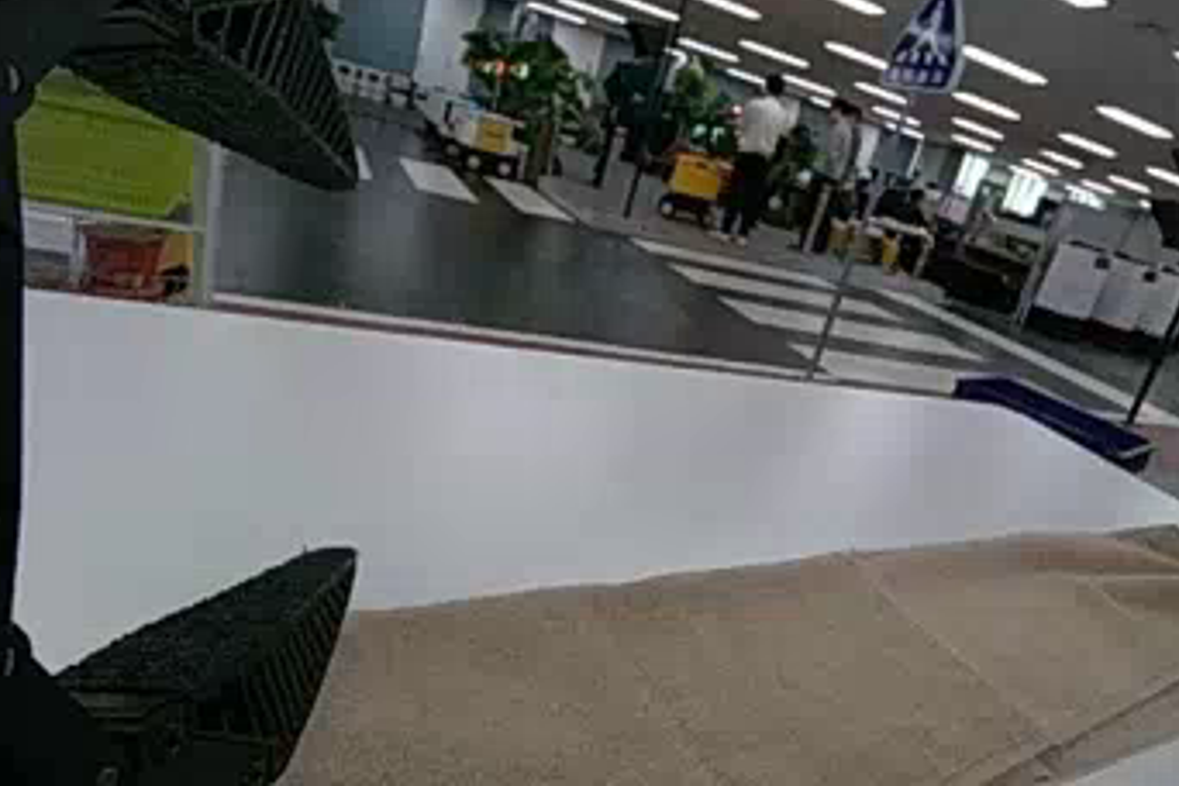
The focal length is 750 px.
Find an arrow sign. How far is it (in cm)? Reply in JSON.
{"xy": [925, 63], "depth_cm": 345.2}
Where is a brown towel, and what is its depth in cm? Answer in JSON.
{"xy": [1001, 660], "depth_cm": 43.5}
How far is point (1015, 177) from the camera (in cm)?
692.2
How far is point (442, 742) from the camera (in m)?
0.289
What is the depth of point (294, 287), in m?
3.286
